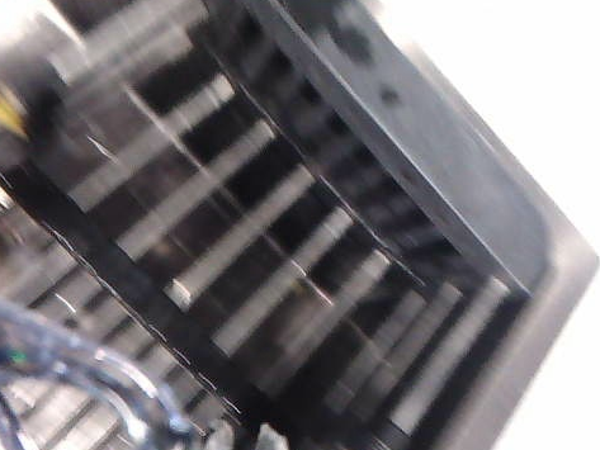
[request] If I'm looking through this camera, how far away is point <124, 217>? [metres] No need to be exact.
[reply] 0.27
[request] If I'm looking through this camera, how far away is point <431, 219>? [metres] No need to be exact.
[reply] 0.27
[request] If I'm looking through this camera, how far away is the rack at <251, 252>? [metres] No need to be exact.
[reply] 0.30
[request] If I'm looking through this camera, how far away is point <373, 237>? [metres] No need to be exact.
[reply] 0.31
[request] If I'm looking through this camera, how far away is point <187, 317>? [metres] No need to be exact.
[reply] 0.27
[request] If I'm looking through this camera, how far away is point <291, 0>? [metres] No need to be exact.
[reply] 0.25
